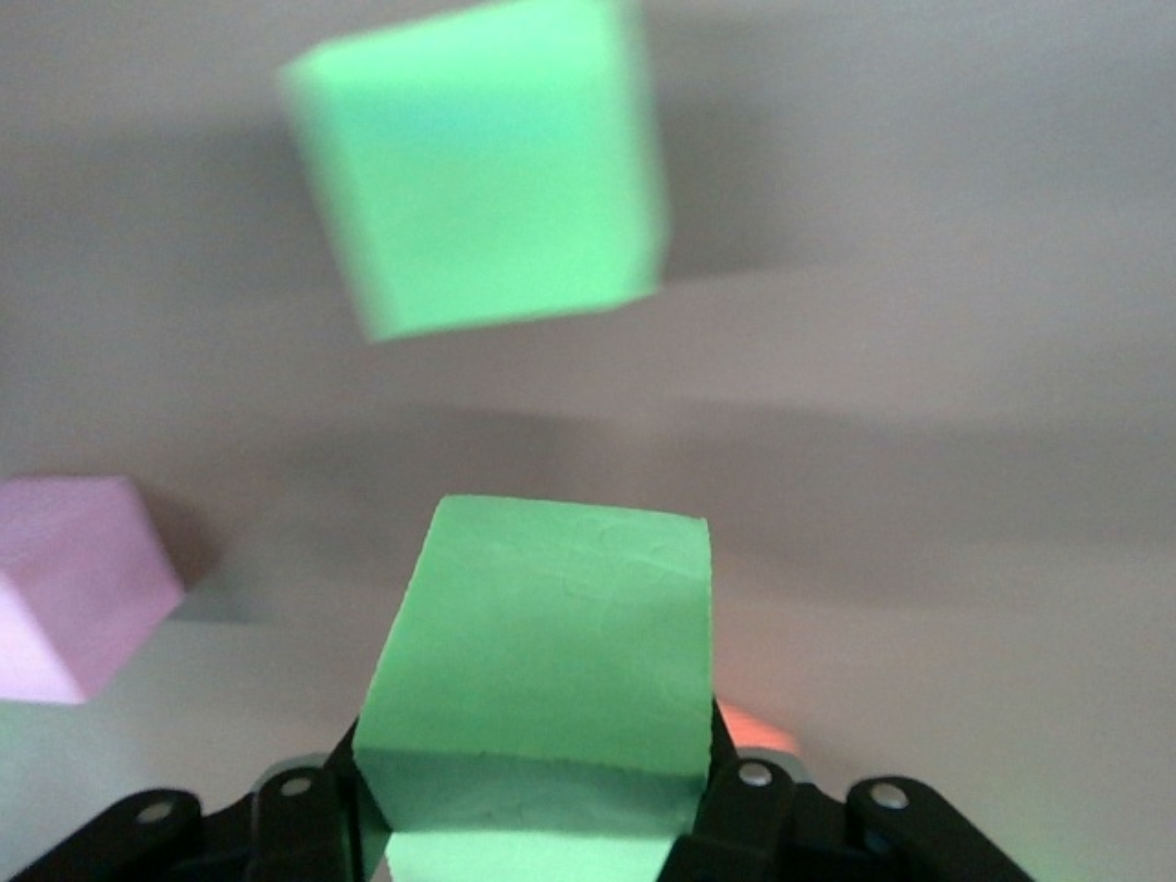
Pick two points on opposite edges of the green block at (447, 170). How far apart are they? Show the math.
Actual span ≈ 10.1 cm
Edge pixels: (317, 189), (654, 141)
Apparent span = √((654 − 317)² + (189 − 141)²) = 340 px
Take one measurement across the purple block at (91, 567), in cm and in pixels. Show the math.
Actual span ≈ 8.5 cm
Edge pixels: (91, 478), (91, 695)
Apparent span = 695 − 478 = 217 px
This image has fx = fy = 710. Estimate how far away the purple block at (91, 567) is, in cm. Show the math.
Depth = focal length × actual span ÷ apparent span = 710 × 8.5 ÷ 217 = 27.8 cm
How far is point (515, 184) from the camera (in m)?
0.144
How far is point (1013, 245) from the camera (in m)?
0.190
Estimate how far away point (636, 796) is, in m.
0.110
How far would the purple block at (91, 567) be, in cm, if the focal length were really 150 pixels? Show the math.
Depth = focal length × actual span ÷ apparent span = 150 × 8.5 ÷ 217 = 5.9 cm
